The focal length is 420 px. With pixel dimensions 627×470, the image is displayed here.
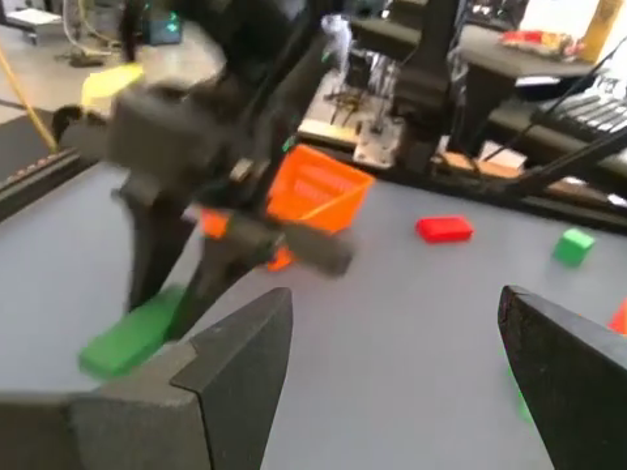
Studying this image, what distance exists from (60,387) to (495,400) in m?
0.29

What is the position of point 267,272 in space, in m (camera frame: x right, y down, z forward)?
(-0.040, 0.033, 0.381)

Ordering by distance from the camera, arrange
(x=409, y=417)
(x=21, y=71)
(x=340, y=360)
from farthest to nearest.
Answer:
1. (x=21, y=71)
2. (x=340, y=360)
3. (x=409, y=417)

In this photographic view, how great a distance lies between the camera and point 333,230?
0.43 m

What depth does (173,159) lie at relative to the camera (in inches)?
7.53

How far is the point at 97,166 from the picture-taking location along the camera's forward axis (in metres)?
0.49

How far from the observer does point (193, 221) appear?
285 mm

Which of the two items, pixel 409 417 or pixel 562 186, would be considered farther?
pixel 562 186

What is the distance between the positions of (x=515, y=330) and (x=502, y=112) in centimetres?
76.4

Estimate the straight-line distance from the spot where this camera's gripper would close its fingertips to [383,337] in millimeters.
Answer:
236

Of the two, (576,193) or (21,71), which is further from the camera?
(21,71)

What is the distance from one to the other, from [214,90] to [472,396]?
0.26 m

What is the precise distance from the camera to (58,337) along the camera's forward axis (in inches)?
11.68

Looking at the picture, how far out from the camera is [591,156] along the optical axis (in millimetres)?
505

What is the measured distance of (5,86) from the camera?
2921mm

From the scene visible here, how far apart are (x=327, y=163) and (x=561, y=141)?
44.3cm

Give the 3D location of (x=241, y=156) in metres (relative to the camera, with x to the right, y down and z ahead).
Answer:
(-0.033, -0.036, 0.200)

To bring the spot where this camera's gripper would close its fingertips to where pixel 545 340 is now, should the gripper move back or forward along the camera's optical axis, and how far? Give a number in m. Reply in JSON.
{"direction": "back", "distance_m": 0.029}

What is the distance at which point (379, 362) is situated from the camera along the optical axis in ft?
1.02

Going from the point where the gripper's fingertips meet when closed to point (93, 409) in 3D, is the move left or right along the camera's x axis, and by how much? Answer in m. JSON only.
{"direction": "left", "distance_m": 0.042}

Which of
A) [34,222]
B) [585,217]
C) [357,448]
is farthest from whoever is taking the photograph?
[585,217]

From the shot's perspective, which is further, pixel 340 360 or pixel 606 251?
pixel 606 251

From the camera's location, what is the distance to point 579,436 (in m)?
0.07

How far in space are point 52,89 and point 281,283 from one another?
3304 millimetres

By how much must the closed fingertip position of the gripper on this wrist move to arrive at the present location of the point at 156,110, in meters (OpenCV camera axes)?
(-0.088, -0.074, 0.081)

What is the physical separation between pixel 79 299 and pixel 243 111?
0.20m

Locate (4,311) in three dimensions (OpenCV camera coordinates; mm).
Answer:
(-212, 53, 311)
